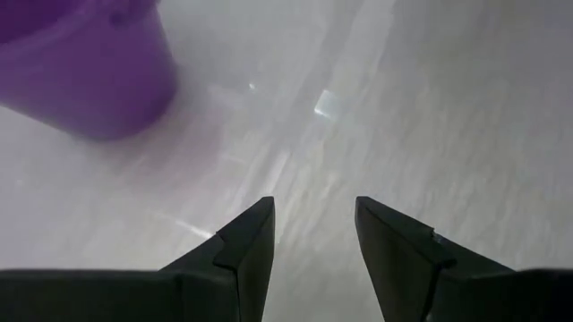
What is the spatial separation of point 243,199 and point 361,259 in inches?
3.82

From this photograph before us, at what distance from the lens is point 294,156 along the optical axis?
0.233m

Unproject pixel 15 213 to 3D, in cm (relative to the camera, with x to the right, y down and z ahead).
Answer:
(-20.3, 3.7, 21.4)

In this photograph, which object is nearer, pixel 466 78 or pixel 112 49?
pixel 112 49

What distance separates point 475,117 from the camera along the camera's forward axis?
0.247 meters

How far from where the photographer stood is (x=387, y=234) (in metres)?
0.080

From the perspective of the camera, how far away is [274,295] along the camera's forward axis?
0.199 m

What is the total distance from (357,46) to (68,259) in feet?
0.956

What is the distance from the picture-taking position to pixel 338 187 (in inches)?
8.86

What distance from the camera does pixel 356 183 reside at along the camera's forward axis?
0.226 meters

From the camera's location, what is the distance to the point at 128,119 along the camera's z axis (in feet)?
0.697

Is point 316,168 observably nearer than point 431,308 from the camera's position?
No

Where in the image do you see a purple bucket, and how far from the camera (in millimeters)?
(85, 63), 149 millimeters

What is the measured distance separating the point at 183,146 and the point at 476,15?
0.307 m

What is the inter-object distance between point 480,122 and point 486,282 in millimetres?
246

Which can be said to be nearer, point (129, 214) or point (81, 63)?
point (81, 63)

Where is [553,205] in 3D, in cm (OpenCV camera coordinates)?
(20.6, 3.2, 22.3)

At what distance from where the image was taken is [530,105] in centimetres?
25.3
